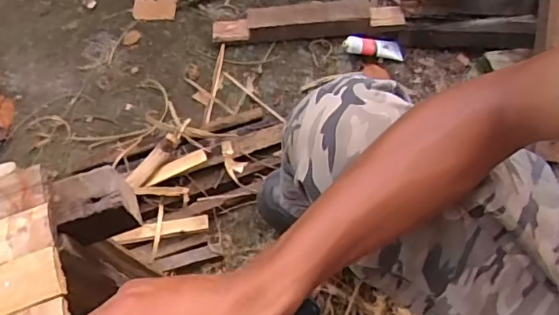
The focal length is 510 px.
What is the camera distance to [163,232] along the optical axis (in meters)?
0.863

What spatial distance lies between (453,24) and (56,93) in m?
0.858

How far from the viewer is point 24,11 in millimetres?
1139

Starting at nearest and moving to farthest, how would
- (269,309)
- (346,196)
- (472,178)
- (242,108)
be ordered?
(269,309)
(346,196)
(472,178)
(242,108)

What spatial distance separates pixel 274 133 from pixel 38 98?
19.60 inches

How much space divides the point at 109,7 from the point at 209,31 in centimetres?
23.5

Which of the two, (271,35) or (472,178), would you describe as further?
(271,35)

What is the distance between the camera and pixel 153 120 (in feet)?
3.297

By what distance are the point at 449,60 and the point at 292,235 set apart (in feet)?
3.071

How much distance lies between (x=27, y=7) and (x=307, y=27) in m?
0.635

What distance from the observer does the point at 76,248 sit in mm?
430

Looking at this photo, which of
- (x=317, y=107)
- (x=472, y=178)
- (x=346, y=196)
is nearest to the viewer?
(x=346, y=196)

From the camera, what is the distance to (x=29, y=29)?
1.108m

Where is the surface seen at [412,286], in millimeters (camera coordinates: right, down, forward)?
(137, 133, 526)

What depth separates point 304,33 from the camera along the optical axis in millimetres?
1100

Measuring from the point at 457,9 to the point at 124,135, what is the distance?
75.1 cm

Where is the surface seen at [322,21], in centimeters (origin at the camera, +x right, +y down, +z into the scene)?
(9.1, -28.7, 107.4)

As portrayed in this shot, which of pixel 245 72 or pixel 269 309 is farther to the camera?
pixel 245 72

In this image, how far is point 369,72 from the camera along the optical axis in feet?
3.682

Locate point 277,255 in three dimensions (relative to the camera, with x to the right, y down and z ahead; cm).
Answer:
(-0.1, 6.1, 31.7)

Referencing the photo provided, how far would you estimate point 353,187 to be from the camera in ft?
1.137

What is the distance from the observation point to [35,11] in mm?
1136

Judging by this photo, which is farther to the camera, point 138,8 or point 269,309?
point 138,8
